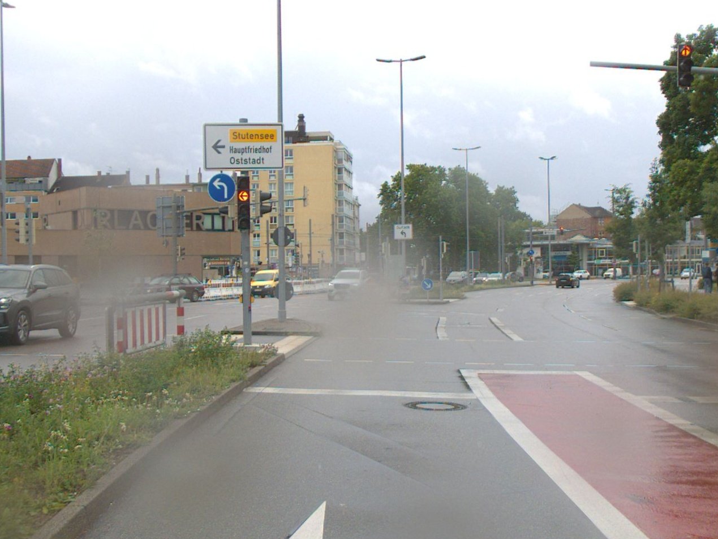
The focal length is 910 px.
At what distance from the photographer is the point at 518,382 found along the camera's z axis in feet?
43.4

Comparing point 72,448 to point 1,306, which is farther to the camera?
point 1,306

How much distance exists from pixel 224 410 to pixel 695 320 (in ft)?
76.9

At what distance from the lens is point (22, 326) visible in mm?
19152

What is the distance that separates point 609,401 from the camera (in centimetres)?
1133

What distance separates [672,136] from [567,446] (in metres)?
55.7

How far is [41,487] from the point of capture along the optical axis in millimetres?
5887

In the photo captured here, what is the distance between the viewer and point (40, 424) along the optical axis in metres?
7.24

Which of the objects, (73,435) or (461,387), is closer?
(73,435)

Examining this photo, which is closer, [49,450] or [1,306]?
[49,450]

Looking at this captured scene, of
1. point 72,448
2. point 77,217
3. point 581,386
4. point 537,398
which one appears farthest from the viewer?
point 77,217

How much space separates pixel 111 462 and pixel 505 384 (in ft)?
24.2

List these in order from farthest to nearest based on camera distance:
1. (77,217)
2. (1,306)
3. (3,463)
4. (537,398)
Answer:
(77,217), (1,306), (537,398), (3,463)

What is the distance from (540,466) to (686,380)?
7.39 metres

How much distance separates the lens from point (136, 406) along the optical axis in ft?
29.4

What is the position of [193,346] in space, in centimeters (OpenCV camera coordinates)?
(-237, 105, 1303)

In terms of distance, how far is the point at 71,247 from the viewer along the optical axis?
64.0 meters

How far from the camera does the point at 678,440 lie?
858 cm

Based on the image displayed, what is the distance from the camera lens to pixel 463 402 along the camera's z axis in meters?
11.1

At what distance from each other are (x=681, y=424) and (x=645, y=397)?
2080 millimetres

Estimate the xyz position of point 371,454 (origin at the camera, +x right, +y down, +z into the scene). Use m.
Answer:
(0.10, 1.47, 7.59)

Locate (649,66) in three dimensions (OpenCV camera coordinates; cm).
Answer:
(595, -395, 1873)

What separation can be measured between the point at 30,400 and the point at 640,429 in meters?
5.93
